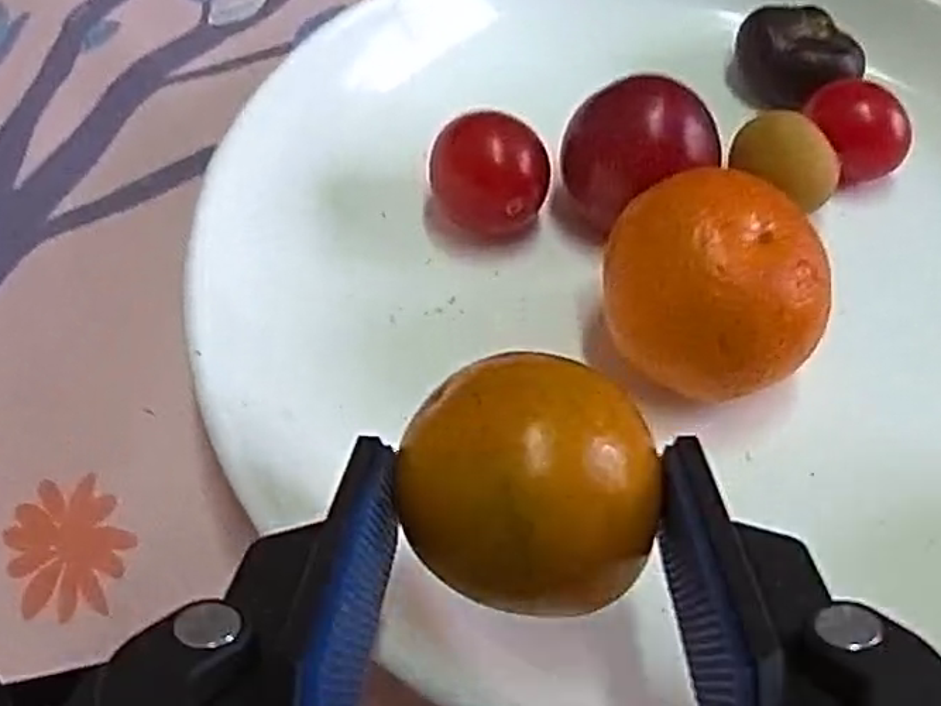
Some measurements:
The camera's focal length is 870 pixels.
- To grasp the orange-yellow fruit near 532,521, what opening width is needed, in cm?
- About 3.4 cm.
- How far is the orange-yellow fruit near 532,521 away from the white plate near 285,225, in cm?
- I'd say 11.0 cm.
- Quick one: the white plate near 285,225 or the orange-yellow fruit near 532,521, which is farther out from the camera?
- It would be the white plate.
